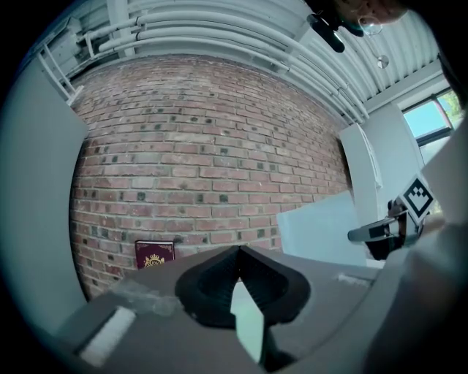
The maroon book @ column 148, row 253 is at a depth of thirty-one centimetres.
